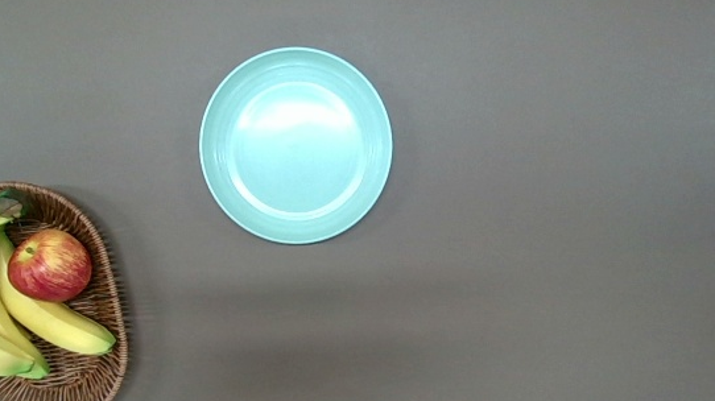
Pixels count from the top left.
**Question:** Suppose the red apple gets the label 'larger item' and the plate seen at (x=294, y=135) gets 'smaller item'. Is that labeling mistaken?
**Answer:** yes

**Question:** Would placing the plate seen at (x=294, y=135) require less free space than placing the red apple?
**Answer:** no

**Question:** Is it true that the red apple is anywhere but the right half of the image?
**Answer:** yes

